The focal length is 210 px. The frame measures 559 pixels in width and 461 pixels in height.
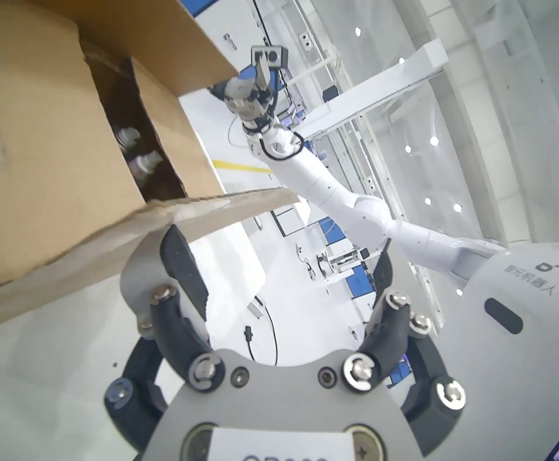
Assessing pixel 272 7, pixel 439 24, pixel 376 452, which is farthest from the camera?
pixel 272 7

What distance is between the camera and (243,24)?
2.385 m

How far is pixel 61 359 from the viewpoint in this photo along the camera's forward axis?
8.08 inches

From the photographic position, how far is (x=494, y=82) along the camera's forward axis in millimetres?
3546

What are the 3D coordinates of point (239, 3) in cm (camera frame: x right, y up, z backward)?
(-48.8, 248.2, -210.5)

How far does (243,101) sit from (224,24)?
3.008 metres

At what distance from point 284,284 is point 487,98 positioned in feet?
17.637

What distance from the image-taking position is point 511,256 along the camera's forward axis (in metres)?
0.297

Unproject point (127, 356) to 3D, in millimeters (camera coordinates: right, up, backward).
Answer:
(-211, -171, -268)

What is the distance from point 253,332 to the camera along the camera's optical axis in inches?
61.72

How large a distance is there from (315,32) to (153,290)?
701.1 centimetres

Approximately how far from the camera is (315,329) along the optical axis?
2.829 meters

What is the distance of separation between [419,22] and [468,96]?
1.762 m

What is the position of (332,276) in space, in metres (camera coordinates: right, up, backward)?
(1.116, -1.044, -4.695)

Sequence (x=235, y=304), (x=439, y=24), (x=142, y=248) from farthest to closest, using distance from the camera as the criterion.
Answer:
(x=439, y=24) → (x=235, y=304) → (x=142, y=248)

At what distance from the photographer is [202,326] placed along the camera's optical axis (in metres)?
0.084

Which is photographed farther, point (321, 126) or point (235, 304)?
point (321, 126)

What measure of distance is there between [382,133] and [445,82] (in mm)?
1776

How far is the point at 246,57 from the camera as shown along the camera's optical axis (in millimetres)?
2938

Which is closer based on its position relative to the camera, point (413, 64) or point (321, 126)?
point (413, 64)

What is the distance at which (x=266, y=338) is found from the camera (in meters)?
1.708

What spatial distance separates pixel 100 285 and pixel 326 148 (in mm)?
6846
